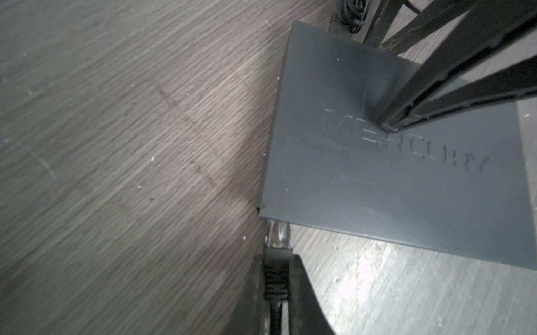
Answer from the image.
Operator: If a tool sits on the left side of the switch at (392, 188) in the camera's view and pushes it sideways, will the switch at (392, 188) move away from the gripper?
Robot: yes
Operator: Which direction, right or left from the camera's perspective, does the plug at (276, 272) travel if someone pushes it directly away from the switch at (392, 188)?
Robot: left
